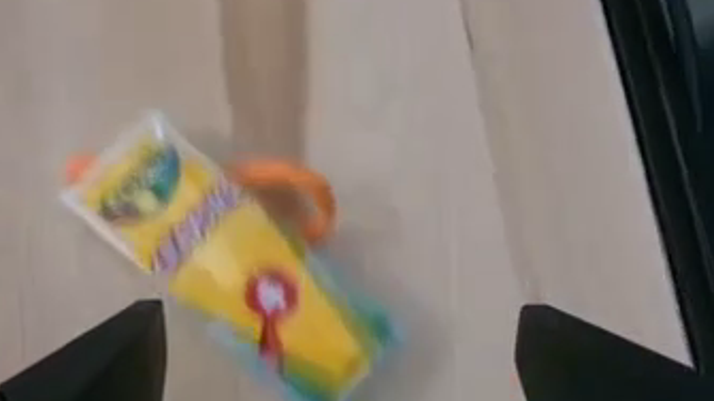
### How long is it, the yellow crayon pack near [226, 267]?
9.7 cm

### What would you say the width of the yellow crayon pack near [226, 267] is?
3.5 cm

### Quick one: depth of the yellow crayon pack near [226, 267]?
19.2 cm

